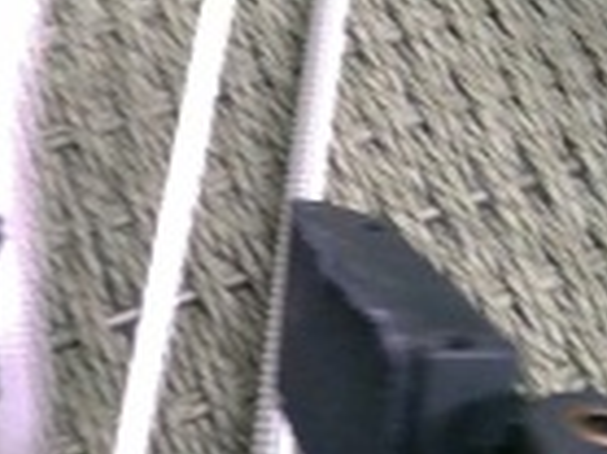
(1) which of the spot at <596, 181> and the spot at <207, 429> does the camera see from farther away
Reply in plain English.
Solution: That would be the spot at <596, 181>.
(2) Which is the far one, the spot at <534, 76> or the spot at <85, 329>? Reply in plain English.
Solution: The spot at <534, 76> is deeper.
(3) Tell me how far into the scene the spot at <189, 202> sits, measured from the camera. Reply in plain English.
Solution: Approximately 22.6 centimetres.
